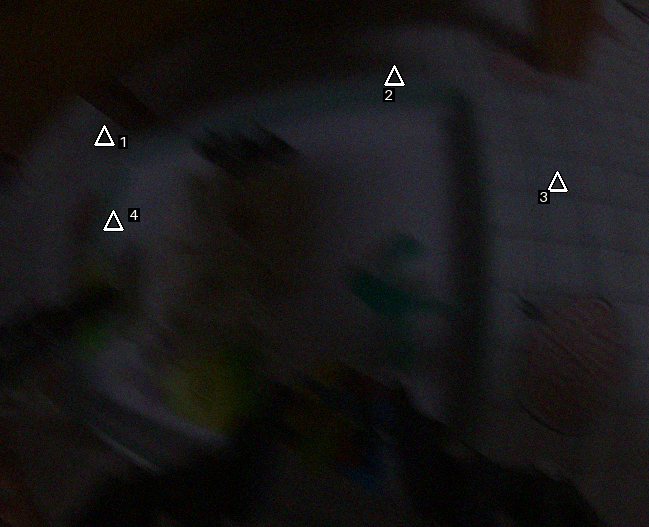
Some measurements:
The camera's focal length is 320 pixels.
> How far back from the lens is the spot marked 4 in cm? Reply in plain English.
It's about 25.0 centimetres away.
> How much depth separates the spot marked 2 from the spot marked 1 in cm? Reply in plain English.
Around 16.7 centimetres, I think.
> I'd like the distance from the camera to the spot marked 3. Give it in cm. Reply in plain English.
The spot marked 3 sits about 14.6 centimetres away.
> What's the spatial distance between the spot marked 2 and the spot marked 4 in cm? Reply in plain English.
Best guess: 26.9 centimetres.
